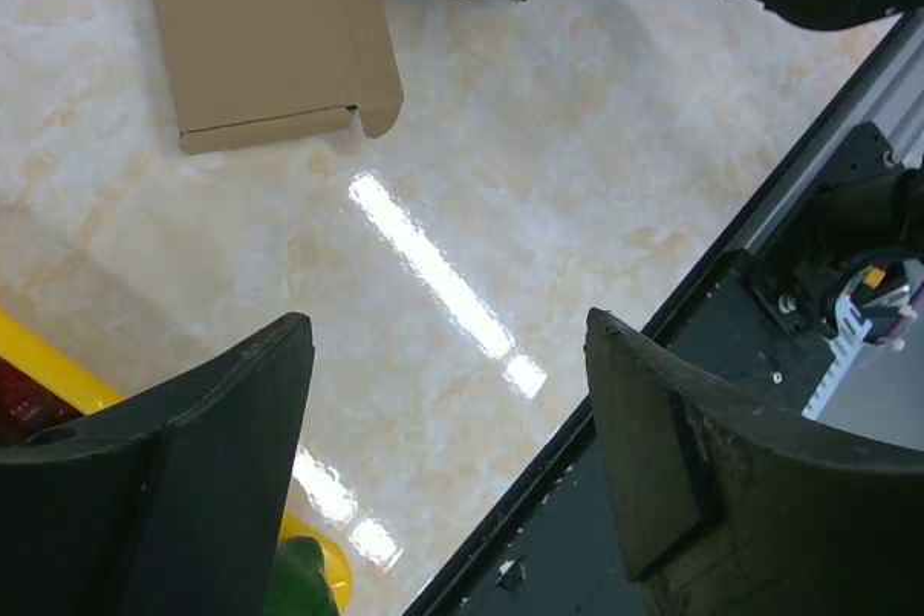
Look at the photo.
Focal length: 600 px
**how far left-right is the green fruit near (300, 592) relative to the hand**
Maybe 0.05 m left.

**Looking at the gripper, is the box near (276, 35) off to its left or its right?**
For the box near (276, 35), it's left.

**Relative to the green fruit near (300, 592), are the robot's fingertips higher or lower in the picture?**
In the picture, the robot's fingertips appear higher than the green fruit near (300, 592).

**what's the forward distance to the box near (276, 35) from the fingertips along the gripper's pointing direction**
Approximately 0.19 m.

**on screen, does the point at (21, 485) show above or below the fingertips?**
In the picture, the point at (21, 485) is below the fingertips.

